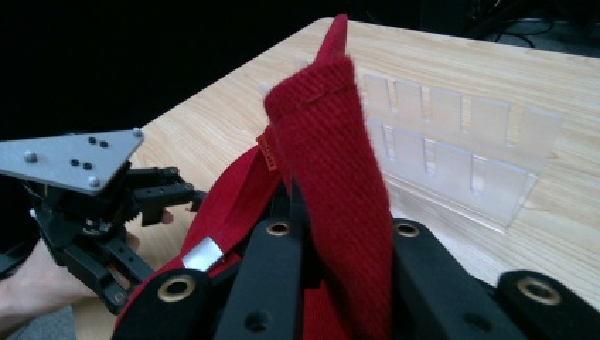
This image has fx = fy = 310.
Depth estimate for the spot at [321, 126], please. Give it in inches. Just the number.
2.4

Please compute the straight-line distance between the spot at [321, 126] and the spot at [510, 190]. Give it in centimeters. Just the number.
21.4

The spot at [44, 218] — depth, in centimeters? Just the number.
19.1

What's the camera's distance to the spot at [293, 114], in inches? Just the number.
2.4

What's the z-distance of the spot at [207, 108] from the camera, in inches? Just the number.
20.0

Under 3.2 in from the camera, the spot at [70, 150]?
no

